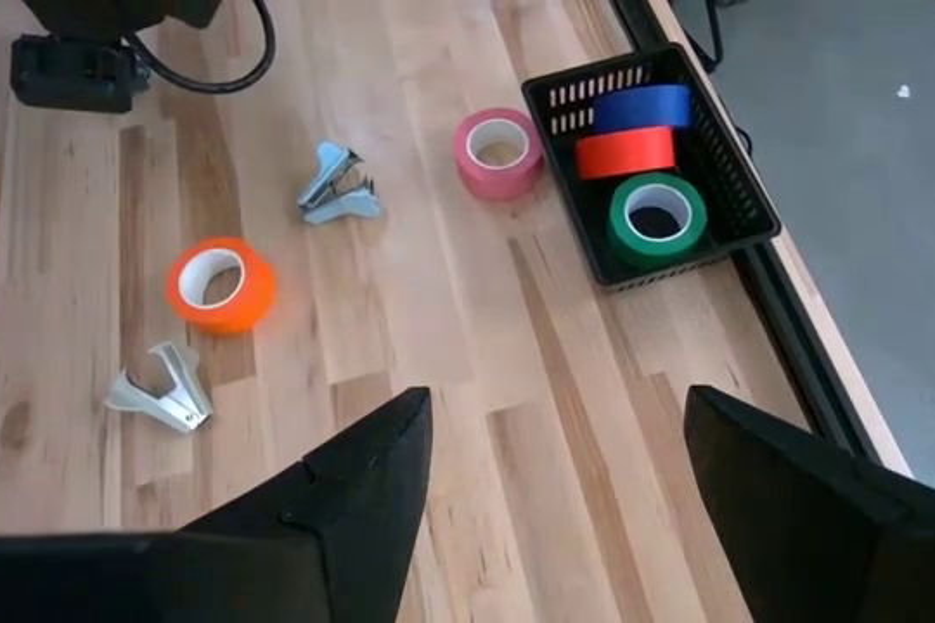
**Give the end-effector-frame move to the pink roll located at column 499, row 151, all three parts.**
0.021m to the left, 0.022m up and 0.331m forward, gripper frame.

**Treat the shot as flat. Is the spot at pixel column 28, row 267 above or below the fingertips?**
The spot at pixel column 28, row 267 appears above the fingertips in the shot.

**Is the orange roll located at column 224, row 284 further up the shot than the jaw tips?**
Yes.

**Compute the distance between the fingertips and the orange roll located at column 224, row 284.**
0.344m.

